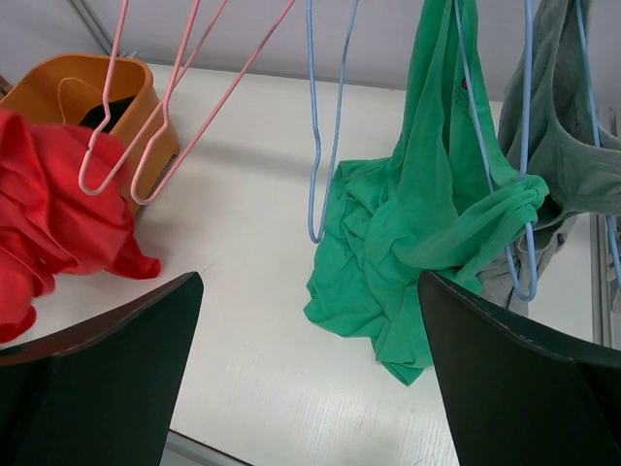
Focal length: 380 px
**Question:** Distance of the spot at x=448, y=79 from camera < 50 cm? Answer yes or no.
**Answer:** yes

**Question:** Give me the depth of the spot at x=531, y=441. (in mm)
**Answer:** approximately 75 mm

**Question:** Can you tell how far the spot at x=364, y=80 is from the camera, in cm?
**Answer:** approximately 79.6 cm

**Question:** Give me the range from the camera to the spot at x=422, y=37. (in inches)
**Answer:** approximately 15.6 in

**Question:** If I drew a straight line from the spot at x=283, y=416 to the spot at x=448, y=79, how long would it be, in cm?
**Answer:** approximately 45.4 cm

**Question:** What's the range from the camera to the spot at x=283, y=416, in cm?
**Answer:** approximately 50.1 cm

